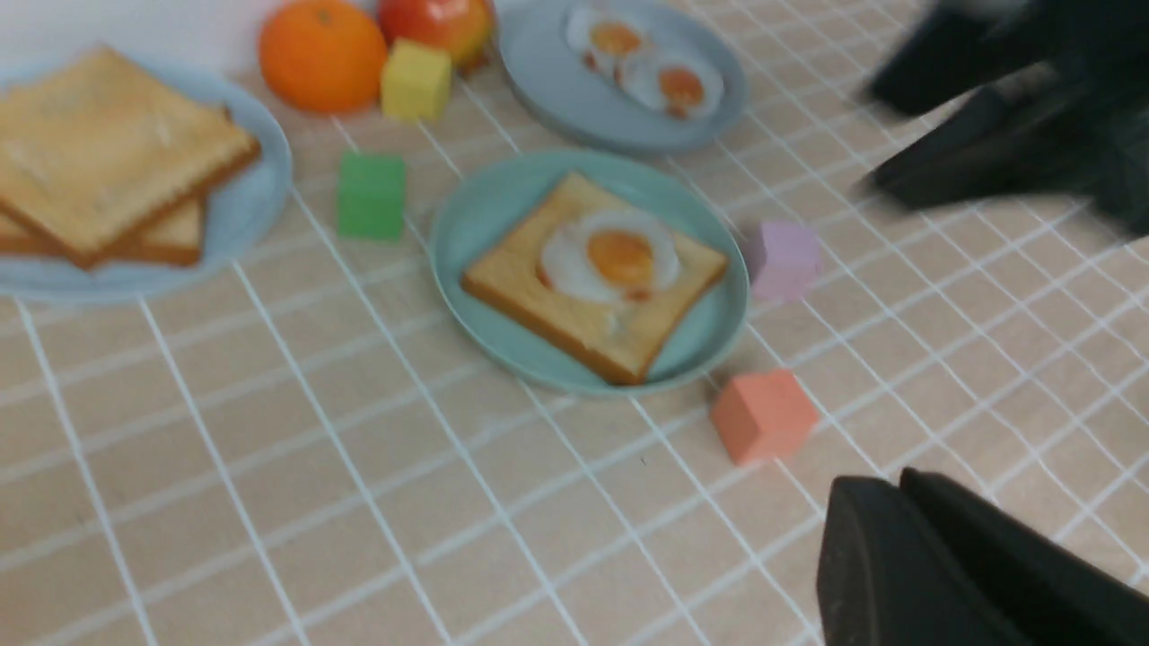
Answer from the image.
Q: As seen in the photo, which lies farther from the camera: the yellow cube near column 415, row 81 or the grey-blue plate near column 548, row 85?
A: the grey-blue plate
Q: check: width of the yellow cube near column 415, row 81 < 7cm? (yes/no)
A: yes
